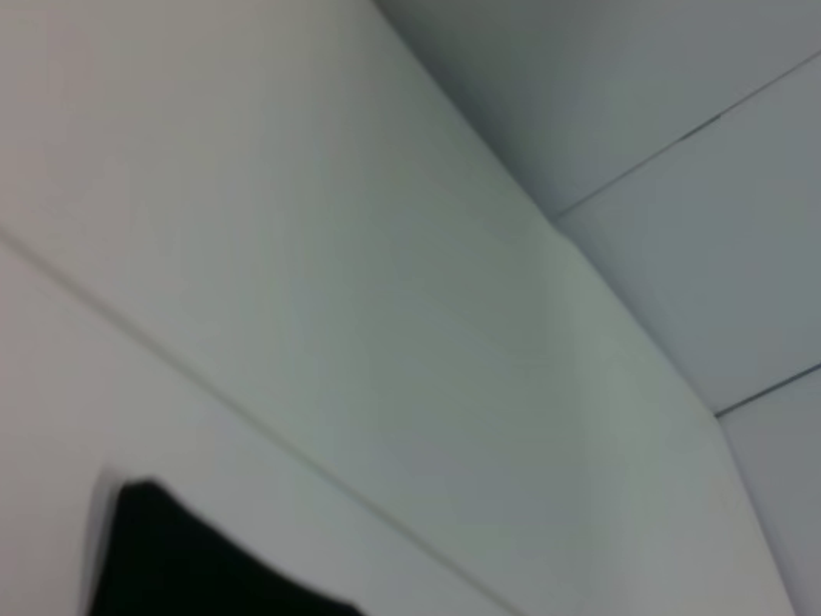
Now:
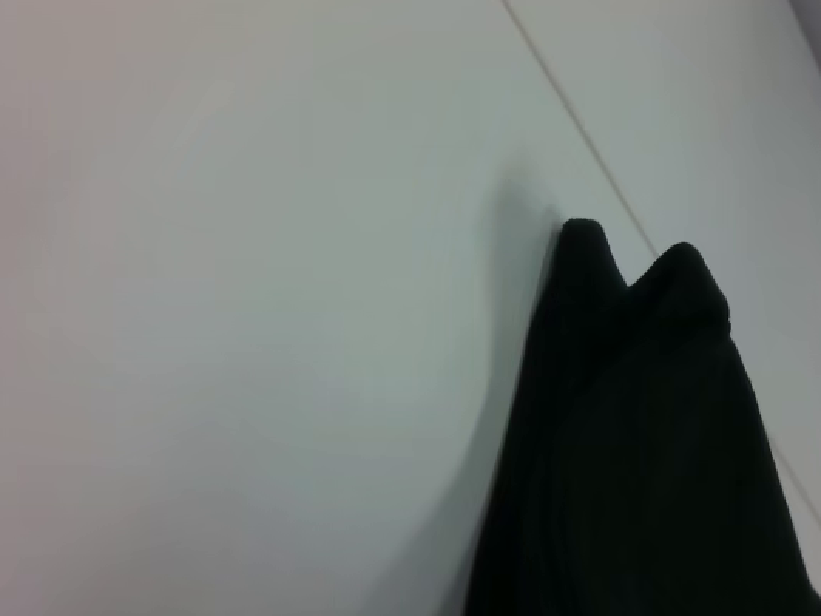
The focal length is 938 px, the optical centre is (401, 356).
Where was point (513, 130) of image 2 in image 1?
[44, 380]
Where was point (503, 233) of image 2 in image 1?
[41, 503]
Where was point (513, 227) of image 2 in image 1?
[53, 489]
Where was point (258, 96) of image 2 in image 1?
out of view
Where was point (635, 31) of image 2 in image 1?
[206, 187]
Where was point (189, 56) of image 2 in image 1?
out of view
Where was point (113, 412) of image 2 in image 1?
out of view
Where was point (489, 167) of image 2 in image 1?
[13, 439]
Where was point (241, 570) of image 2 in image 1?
out of view
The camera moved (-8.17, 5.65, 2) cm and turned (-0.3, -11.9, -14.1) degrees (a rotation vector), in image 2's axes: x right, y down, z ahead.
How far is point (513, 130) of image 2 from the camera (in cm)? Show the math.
In image 1: (44, 380)
Lens distortion: small
Corrected for the turn = (44, 380) rotated by (0.3, 11.9, 14.1) degrees = (257, 314)
Parallax in x = 257 - 513 = -256 px
Pixels from centre = 257 - 401 = -144 px
Depth = (focal length × move right - pixels from centre × move ahead) / parallax = (938 × (-8.17) - (-144) × 2) / (-256) = (-7663.46 - (-288)) / (-256) = -7375.46 / (-256) = 28.8 cm
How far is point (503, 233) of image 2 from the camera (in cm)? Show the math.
In image 1: (41, 503)
Lens distortion: small
Corrected for the turn = (41, 503) rotated by (0.3, 11.9, 14.1) degrees = (227, 426)
Parallax in x = 227 - 503 = -276 px
Pixels from centre = 227 - 401 = -174 px
Depth = (focal length × move right - pixels from centre × move ahead) / parallax = (938 × (-8.17) - (-174) × 2) / (-276) = (-7663.46 - (-348)) / (-276) = -7315.46 / (-276) = 26.5 cm
